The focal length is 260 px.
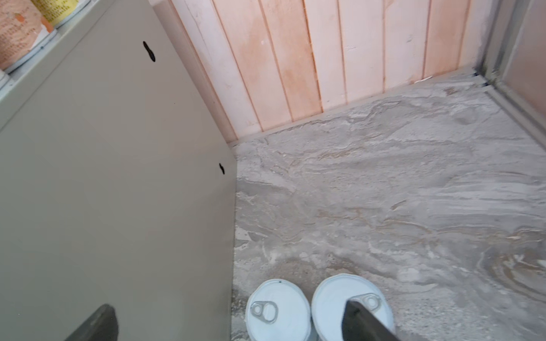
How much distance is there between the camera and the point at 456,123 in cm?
46.4

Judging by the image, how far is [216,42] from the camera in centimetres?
47.3

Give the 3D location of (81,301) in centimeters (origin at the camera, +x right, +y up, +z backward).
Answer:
(-12.5, -8.1, -14.7)

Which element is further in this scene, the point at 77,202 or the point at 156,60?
the point at 156,60

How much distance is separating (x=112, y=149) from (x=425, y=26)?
21.21 inches

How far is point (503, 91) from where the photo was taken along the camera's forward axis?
49.7cm

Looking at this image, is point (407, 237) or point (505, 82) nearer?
point (407, 237)

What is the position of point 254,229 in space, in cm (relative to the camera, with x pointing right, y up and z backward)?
(-3.6, -9.4, -44.1)

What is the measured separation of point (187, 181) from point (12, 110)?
0.666ft

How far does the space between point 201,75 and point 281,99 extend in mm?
175

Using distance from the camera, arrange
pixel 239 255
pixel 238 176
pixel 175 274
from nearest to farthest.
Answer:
pixel 175 274 → pixel 239 255 → pixel 238 176

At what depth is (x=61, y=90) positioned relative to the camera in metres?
0.162

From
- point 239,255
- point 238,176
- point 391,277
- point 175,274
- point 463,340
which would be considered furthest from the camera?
point 238,176

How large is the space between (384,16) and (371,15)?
23 mm

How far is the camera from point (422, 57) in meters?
0.538

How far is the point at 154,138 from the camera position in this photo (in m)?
0.266

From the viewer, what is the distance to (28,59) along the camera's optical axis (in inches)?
6.94

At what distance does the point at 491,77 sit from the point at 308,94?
0.997 ft

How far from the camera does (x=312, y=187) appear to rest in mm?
461

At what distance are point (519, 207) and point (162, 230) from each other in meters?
0.418

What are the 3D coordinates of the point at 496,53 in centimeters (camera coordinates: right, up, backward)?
(36.4, 18.3, -51.2)

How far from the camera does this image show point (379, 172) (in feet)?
1.461

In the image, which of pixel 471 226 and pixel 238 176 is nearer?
pixel 471 226
